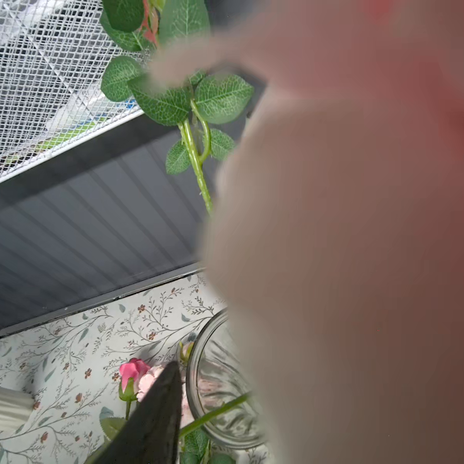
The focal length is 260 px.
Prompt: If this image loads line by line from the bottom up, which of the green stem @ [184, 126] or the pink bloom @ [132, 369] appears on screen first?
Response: the pink bloom

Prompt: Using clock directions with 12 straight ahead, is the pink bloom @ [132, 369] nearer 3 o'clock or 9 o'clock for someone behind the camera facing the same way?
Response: 9 o'clock

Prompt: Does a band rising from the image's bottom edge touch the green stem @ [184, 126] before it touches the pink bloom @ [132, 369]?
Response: no

